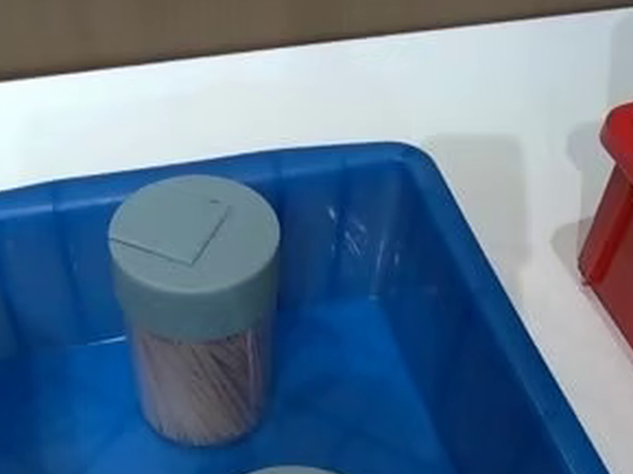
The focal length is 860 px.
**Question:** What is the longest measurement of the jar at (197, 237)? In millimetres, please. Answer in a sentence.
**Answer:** At its longest, the jar at (197, 237) measures roughly 87 mm.

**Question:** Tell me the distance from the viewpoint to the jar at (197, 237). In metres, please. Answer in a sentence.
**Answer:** From where the picture was taken, the jar at (197, 237) is about 0.238 m away.

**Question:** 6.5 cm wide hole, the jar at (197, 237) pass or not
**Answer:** yes

